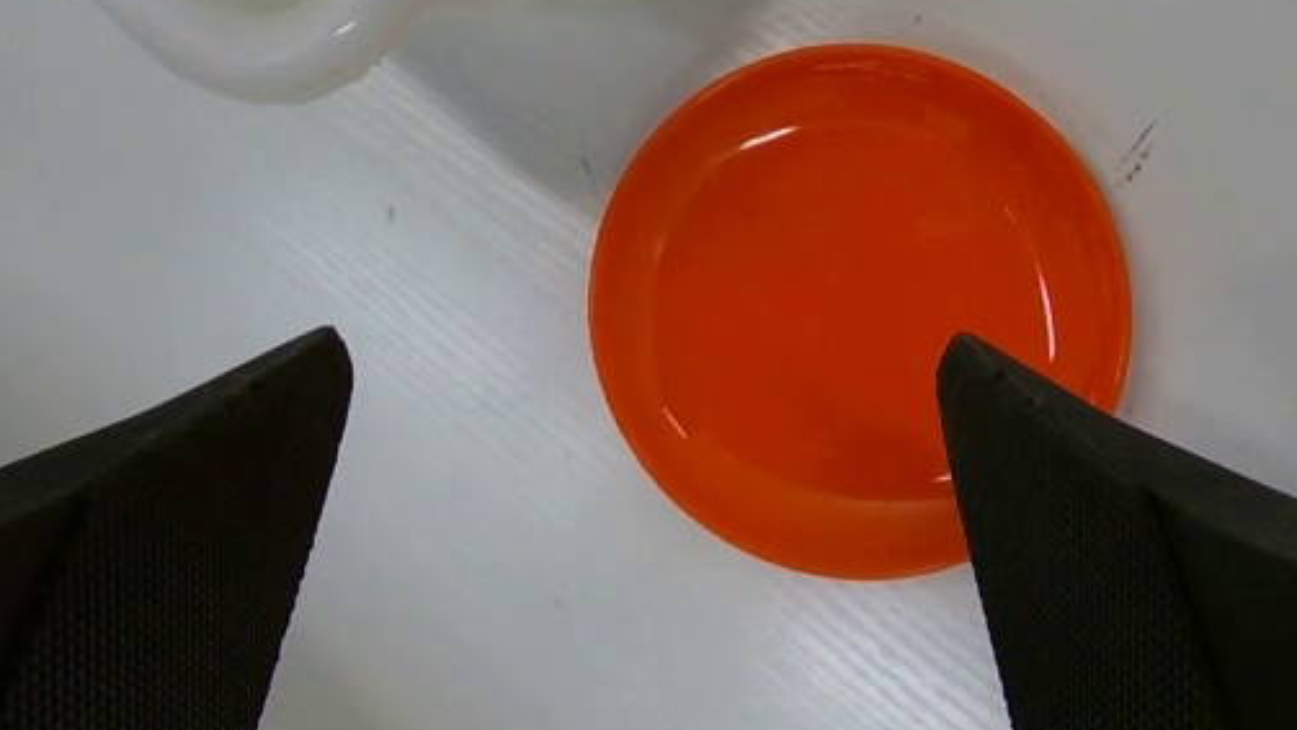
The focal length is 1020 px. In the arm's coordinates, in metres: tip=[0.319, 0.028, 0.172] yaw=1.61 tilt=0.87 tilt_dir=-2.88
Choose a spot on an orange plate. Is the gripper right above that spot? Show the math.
Orange plate: pixel (854, 205)
Where the gripper would land: (795, 278)
Offset right in the picture ≈ 0.017 m
Offset up in the picture ≈ 0.021 m
Picture right, in the arm's axes = (cos(yaw), sin(yaw)) = (cos(1.61), sin(1.61)) = (-0.039, 0.999)
Picture up, in the arm's axes = (-sin(yaw), cos(yaw)) = (-0.999, -0.039)
Move = offset right * picture right + offset up * picture up = 0.017 * (-0.039, 0.999) + 0.021 * (-0.999, -0.039) = (-0.022, 0.016) m
Goal = tip + move = (0.319, 0.028) + (-0.022, 0.016) = (0.297, 0.044) m
Length of the move = sqrt((-0.022)^2 + 0.016^2) = 0.027 m
Lined up (within 0.02 m)? 0.027 >= 0.02, so no
